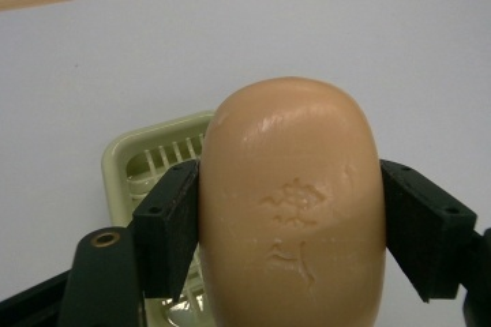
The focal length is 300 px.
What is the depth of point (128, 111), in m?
0.222
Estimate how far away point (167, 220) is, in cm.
6.7
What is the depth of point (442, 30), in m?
0.300
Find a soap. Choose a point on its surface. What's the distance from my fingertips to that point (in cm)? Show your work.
Where the fingertips would meet: pixel (283, 180), depth ~ 11.2 cm
Soap: pixel (291, 202), depth ~ 7.5 cm
Forward = object depth - fingertip depth = 7.5 - 11.2 = -3.7 cm
Right of the fingertips ~ -0.2 cm
Down from the fingertips ~ 0.3 cm
Straight-line distance = sqrt(forward**2 + right**2 + down**2) = sqrt((-3.7)**2 + (-0.2)**2 + 0.3**2) = 3.7 cm
